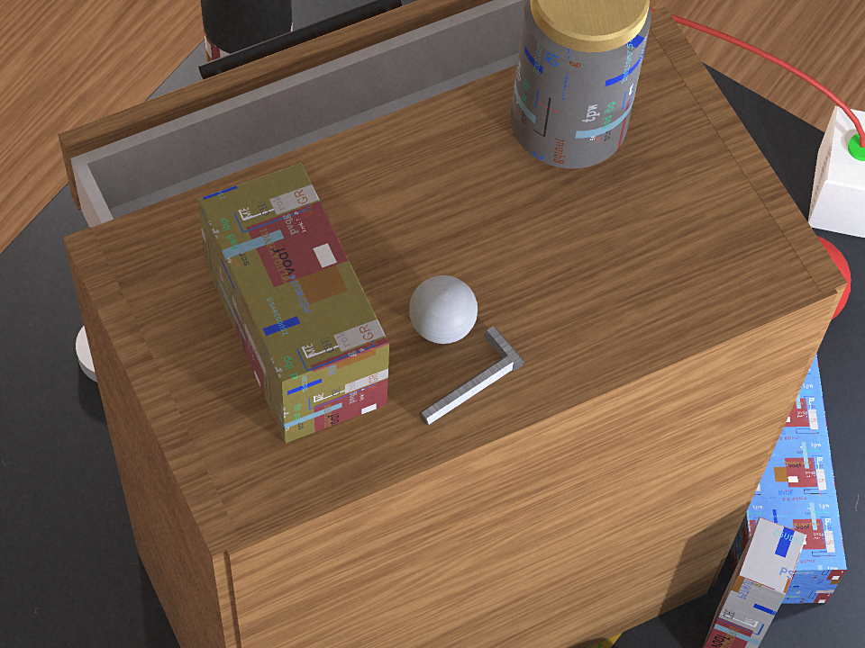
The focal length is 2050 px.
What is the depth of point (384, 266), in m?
1.227
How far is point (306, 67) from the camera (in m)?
1.330
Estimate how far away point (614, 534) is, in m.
1.427
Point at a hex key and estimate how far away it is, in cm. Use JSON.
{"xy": [478, 380], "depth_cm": 118.4}
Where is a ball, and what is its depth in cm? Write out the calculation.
Pixel: (443, 310)
Edge pixels: (419, 285), (467, 333)
Apparent size = sqrt((467 - 419)^2 + (333 - 285)^2) = 68 px
Physical size ≈ 3.9 cm
Distance = focal length * physical size / apparent size = 2050 * 3.9 / 68 = 117.6 cm
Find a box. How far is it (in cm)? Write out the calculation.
Pixel: (295, 301)
Edge pixels: (242, 182), (348, 418)
Apparent size = sqrt((348 - 242)^2 + (418 - 182)^2) = 259 px
Physical size ≈ 14.7 cm
Distance = focal length * physical size / apparent size = 2050 * 14.7 / 259 = 116.4 cm
